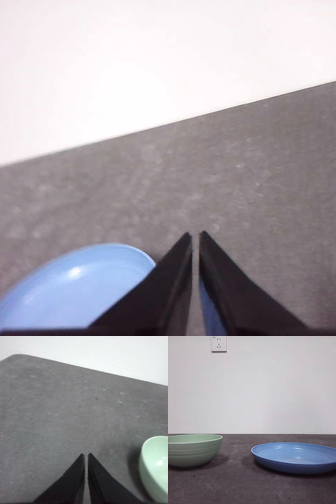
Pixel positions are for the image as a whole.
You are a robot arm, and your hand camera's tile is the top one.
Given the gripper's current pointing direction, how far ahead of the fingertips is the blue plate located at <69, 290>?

17.7 centimeters

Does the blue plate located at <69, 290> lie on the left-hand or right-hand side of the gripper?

left

